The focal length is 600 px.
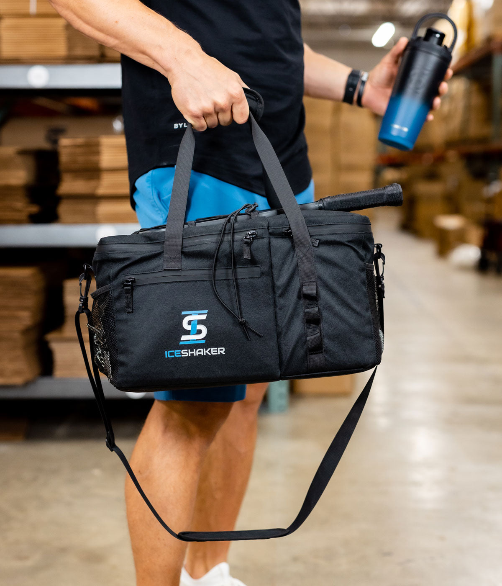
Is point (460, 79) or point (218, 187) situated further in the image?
point (460, 79)

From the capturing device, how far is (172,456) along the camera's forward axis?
0.87m

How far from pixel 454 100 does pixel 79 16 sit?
24.6 ft

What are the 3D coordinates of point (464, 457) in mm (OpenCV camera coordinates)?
(676, 520, 1893)

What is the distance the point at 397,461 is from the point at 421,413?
471mm

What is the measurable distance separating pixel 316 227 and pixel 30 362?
60.3 inches

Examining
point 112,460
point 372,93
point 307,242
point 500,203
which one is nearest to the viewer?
point 307,242

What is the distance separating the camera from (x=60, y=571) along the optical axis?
4.25ft

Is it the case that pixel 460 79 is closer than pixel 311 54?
No

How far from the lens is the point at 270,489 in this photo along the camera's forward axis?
167 cm

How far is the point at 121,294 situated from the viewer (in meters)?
0.75

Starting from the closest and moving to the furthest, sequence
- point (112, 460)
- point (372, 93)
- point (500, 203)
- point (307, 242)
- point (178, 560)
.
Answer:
1. point (307, 242)
2. point (178, 560)
3. point (372, 93)
4. point (112, 460)
5. point (500, 203)

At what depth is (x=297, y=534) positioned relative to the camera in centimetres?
143

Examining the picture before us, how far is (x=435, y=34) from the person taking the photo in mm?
1073

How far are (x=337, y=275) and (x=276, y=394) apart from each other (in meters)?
1.59

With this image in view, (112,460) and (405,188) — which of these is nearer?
(112,460)

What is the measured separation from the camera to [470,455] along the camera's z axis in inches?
75.1

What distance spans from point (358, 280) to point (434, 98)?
1.73ft

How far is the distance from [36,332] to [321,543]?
4.00ft

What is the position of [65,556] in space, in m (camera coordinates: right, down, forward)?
(-0.42, 0.60, 1.35)

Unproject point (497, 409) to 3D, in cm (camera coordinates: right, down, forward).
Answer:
(96, 46, 233)

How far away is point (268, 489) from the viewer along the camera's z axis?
5.48ft

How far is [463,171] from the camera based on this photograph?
7895 mm
